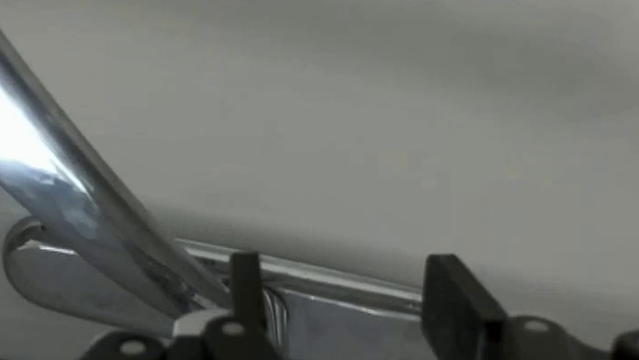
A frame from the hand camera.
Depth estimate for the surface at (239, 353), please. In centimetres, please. Around 11.5 cm.
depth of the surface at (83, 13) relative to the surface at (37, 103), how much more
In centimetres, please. 29.6 cm, approximately.
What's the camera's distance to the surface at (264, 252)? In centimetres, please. Around 34.6 cm.
